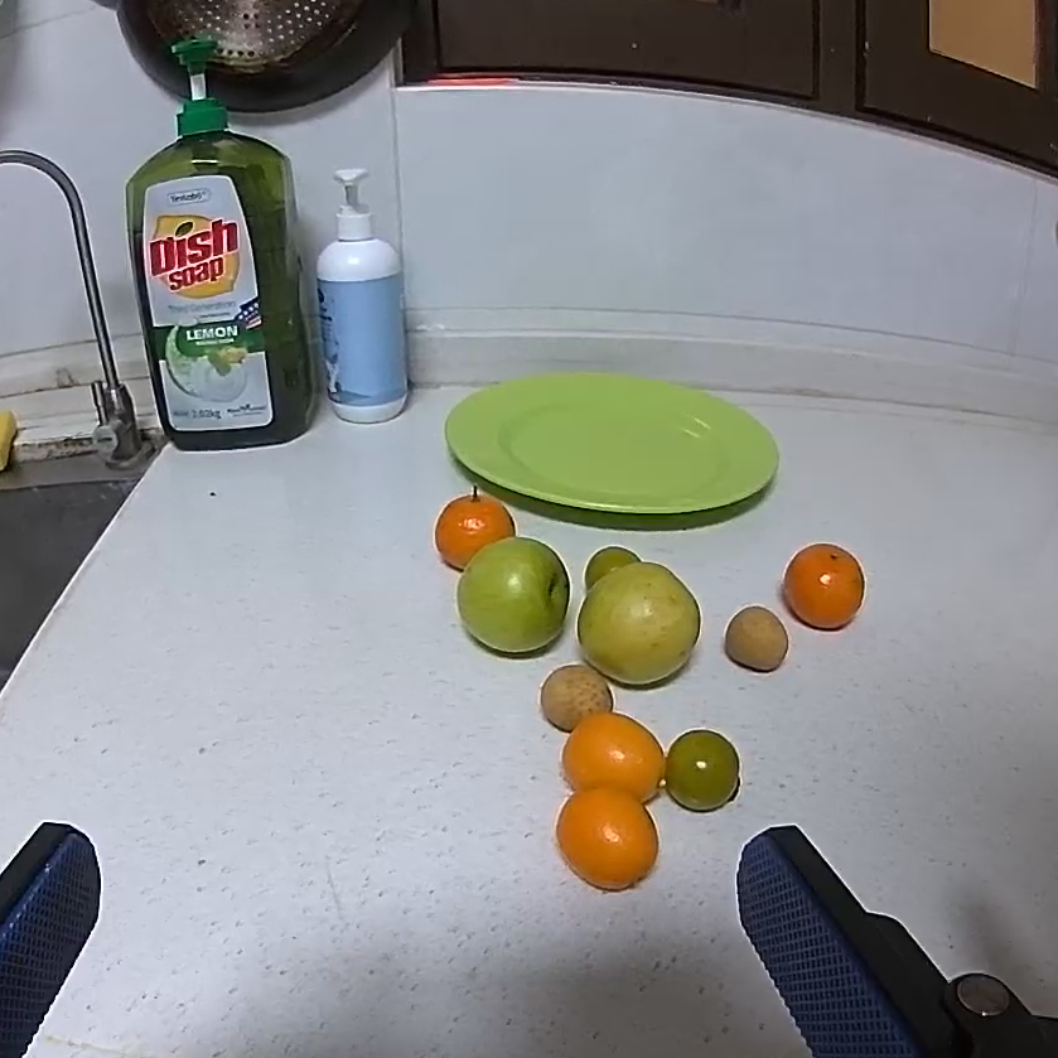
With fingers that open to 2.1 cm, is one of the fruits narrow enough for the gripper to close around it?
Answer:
Nope
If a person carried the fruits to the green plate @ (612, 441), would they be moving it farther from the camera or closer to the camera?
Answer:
Farther
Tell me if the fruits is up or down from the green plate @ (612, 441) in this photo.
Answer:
Down
